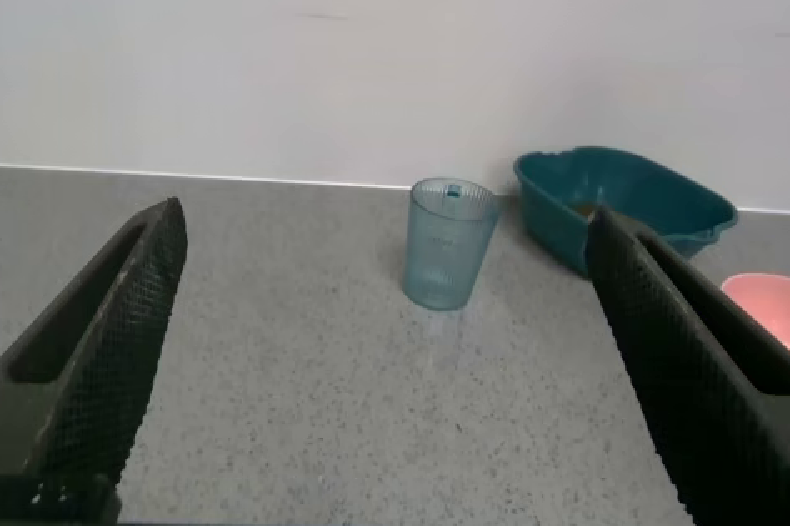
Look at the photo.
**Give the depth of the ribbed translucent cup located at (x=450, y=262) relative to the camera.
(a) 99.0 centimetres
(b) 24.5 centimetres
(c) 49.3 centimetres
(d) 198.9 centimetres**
(c) 49.3 centimetres

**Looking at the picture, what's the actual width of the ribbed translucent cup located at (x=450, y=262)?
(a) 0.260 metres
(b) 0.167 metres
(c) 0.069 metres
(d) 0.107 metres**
(c) 0.069 metres

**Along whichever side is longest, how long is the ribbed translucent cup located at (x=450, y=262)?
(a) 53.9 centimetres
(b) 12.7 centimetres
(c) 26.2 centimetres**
(b) 12.7 centimetres

